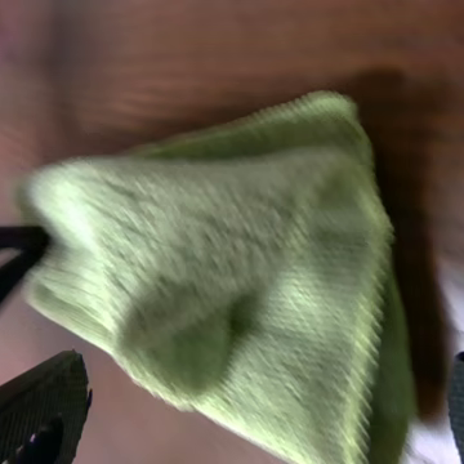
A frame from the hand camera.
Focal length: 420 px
The arm's lateral step to align the jaws with the cloth at x=295, y=362 is 0.8 cm right.
